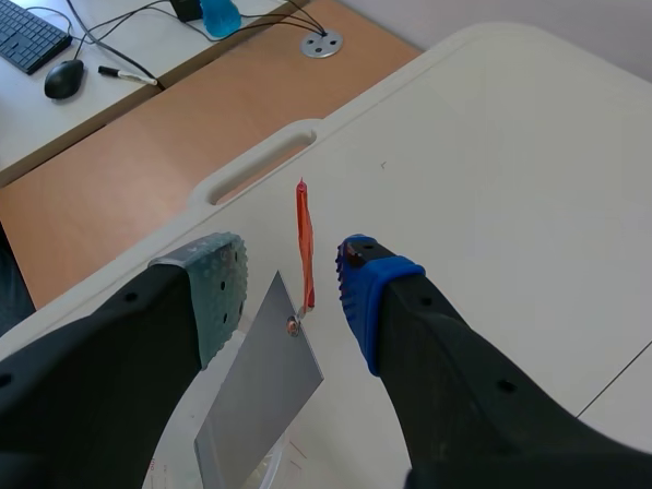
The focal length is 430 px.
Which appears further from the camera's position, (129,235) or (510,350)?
(129,235)

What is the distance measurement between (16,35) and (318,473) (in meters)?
1.07

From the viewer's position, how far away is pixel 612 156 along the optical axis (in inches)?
11.92

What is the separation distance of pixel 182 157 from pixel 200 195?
36.5cm

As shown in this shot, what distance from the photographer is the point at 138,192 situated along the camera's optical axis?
0.65 metres

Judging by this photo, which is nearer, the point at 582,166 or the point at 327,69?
the point at 582,166

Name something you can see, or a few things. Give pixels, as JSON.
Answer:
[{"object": "orange handle", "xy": [304, 246]}]

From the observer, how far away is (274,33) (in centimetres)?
80.0

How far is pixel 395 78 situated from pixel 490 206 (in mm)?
149

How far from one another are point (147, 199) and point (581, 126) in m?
0.57

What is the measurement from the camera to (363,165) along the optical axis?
1.092 ft

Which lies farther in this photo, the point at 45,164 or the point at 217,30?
the point at 217,30

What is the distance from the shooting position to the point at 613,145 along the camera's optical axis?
12.08 inches

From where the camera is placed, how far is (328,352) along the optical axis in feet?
0.88

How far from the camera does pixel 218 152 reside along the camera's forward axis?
673 millimetres

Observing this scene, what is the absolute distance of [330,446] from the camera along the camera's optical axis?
24.2 centimetres

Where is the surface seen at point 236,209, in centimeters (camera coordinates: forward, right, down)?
(32.5, -6.8, -2.7)

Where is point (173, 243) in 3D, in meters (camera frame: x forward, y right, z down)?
(0.315, -0.112, 0.000)
